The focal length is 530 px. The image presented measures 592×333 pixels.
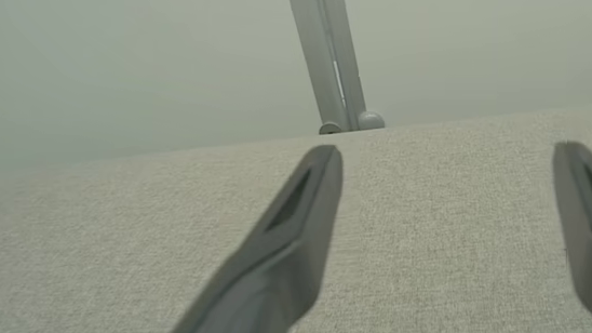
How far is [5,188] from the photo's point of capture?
57.4cm

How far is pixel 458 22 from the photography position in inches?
28.00

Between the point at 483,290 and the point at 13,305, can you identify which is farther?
the point at 13,305

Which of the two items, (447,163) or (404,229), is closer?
(404,229)

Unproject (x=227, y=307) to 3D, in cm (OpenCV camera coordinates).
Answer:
(-0.9, 1.9, 7.9)

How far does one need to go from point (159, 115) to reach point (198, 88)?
0.275 feet

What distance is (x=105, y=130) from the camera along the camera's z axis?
936mm

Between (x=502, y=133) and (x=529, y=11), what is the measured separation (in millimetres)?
338

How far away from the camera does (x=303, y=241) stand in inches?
3.46

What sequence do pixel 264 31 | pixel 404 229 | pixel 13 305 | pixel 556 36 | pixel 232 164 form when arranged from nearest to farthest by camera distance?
pixel 404 229, pixel 13 305, pixel 232 164, pixel 556 36, pixel 264 31

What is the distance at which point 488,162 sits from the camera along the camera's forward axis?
38.9cm

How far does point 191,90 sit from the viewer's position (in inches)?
33.88

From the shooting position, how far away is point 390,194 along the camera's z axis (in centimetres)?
38.1

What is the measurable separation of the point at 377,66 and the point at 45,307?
21.26 inches

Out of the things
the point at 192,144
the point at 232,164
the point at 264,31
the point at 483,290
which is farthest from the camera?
the point at 192,144

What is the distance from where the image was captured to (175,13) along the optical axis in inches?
31.47

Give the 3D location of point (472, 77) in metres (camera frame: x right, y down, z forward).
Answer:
(0.257, -0.130, 0.749)

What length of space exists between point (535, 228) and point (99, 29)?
719mm

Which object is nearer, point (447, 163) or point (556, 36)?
point (447, 163)

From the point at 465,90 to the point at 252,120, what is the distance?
332mm

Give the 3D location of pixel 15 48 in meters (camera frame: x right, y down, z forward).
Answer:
(-0.407, -0.179, 0.891)

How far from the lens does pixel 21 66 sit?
35.66 inches

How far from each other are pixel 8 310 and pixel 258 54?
0.503 meters
